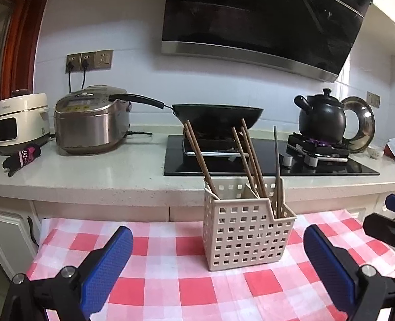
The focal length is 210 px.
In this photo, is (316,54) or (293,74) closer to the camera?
(316,54)

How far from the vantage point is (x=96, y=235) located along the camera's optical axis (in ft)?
1.287

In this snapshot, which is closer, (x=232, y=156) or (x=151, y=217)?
(x=151, y=217)

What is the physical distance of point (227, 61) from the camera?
35.87 inches

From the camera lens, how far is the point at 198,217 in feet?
1.541

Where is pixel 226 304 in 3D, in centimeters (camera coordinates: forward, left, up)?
(25.6, -3.8, -21.6)

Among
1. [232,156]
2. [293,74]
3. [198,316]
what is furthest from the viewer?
[293,74]

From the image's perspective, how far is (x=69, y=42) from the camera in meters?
0.776

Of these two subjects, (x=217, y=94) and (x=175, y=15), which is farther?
(x=217, y=94)

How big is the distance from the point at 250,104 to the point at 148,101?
0.565m

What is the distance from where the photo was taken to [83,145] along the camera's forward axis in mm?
581

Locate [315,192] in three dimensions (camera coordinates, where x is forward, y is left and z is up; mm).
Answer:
(465, -303, -82)

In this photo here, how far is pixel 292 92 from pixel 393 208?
98.3cm

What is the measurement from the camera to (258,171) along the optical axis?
0.360 metres

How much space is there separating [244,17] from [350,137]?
32.46 inches

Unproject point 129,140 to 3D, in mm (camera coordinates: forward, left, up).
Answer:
(821, 280, 86)

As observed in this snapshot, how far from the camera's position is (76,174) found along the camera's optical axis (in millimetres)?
466

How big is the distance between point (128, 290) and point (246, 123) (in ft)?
1.803

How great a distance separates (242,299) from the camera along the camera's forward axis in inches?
10.42

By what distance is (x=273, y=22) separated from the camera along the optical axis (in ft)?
2.251

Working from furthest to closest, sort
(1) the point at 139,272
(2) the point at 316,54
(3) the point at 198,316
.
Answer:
(2) the point at 316,54 > (1) the point at 139,272 > (3) the point at 198,316

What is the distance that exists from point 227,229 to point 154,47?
87.9cm

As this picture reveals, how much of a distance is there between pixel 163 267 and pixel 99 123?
46.1 centimetres
